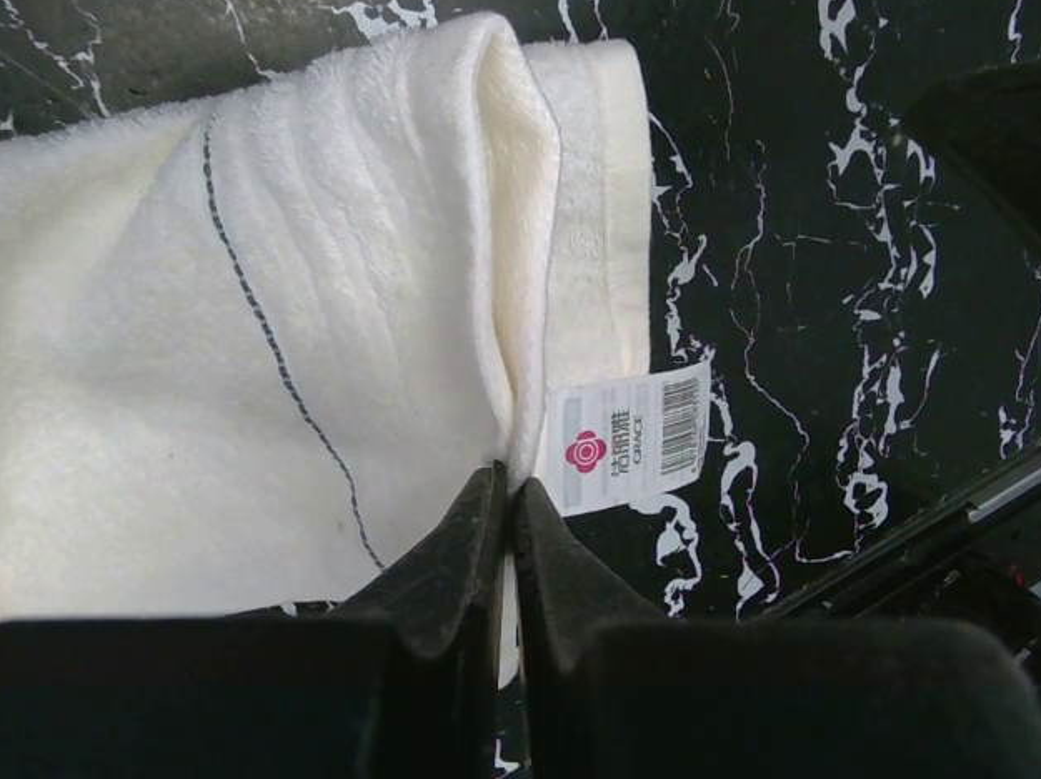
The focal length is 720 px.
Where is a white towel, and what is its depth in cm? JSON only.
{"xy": [210, 317], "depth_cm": 20.1}
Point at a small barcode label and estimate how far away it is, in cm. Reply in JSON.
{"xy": [680, 391], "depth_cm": 30.4}
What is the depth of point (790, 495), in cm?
35.2
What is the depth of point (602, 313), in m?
0.273
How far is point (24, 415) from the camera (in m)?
0.211
